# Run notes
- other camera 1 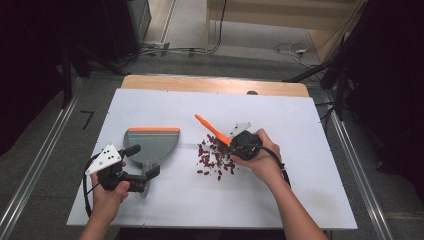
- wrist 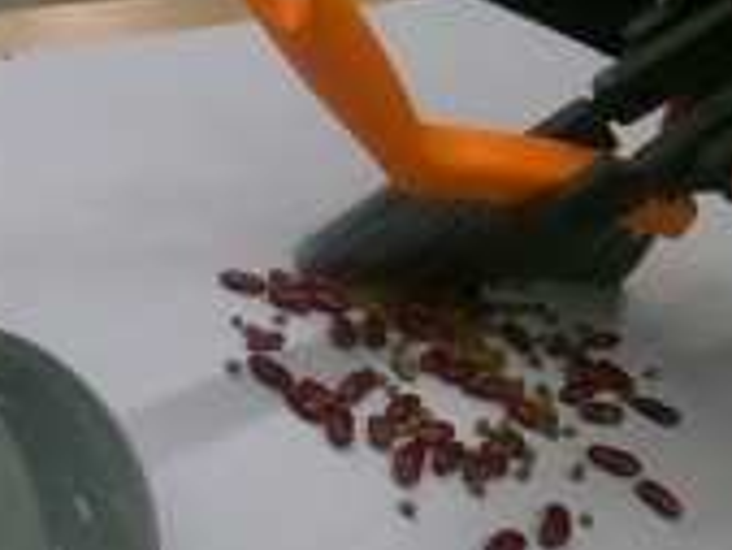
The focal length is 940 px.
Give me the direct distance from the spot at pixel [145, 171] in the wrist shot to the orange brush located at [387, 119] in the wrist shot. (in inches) 5.8
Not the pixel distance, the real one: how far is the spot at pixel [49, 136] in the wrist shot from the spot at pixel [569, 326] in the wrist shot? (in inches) 9.1
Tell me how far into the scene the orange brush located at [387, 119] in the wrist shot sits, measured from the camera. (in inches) 11.1
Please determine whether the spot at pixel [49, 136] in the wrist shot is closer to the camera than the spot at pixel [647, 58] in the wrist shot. no
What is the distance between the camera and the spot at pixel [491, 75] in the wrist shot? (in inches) 23.5
